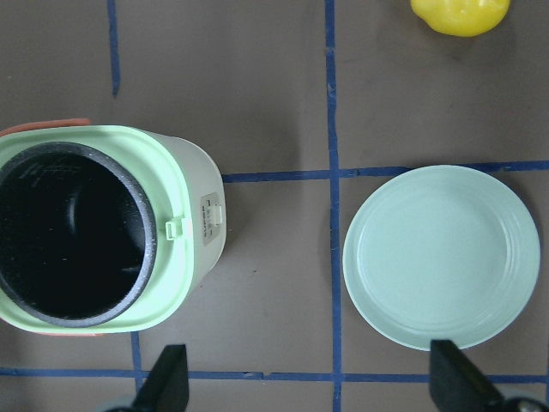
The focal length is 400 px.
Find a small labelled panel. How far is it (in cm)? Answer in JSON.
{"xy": [208, 219], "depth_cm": 34.6}
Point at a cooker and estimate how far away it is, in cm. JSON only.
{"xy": [94, 231], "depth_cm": 41.2}
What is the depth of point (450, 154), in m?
0.426
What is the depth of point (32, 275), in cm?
33.6
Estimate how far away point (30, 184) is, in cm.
33.1
